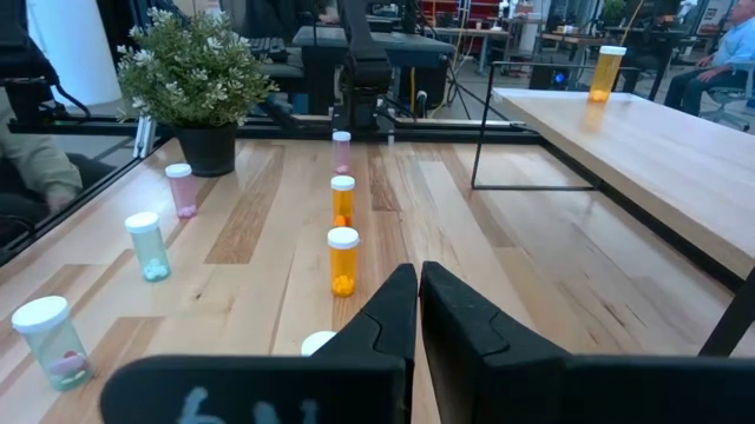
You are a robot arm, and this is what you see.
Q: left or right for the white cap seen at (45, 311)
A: Left
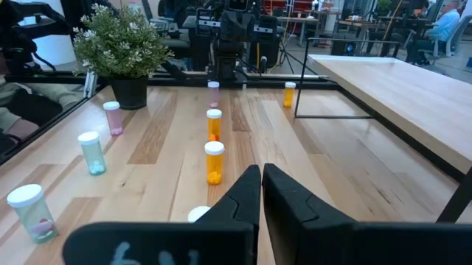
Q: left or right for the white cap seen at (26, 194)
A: Left
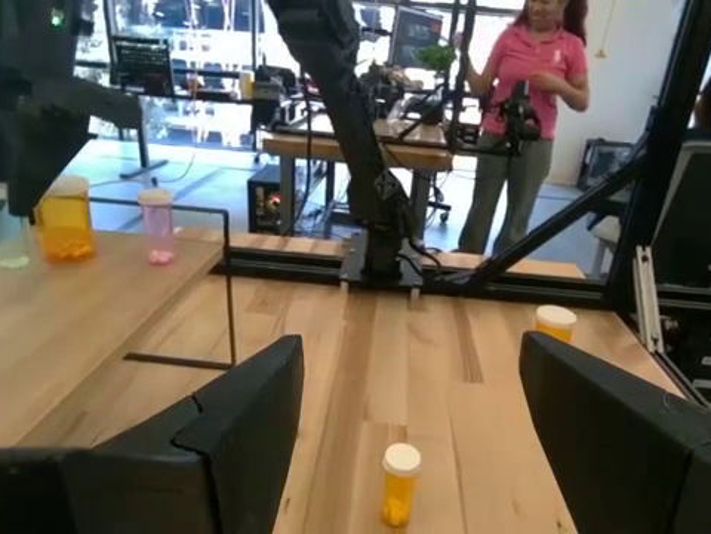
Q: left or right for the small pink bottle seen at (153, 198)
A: Left
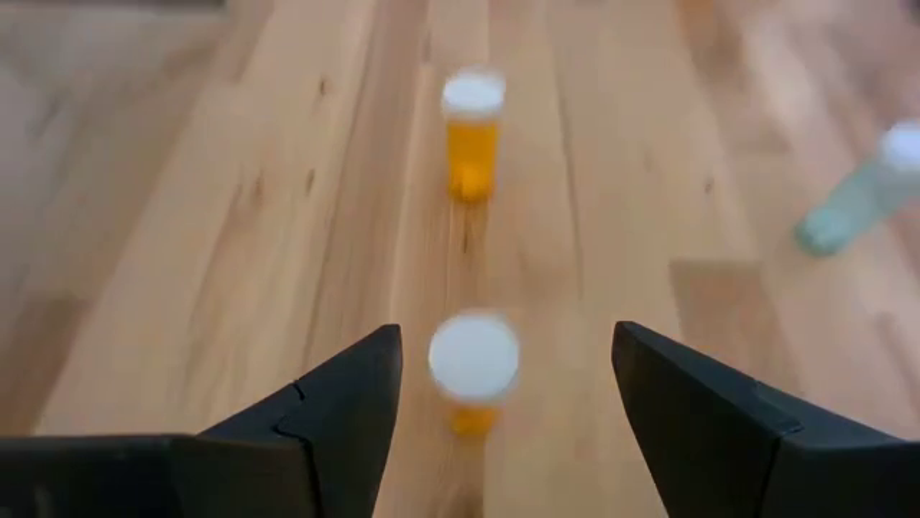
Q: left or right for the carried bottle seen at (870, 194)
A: Right
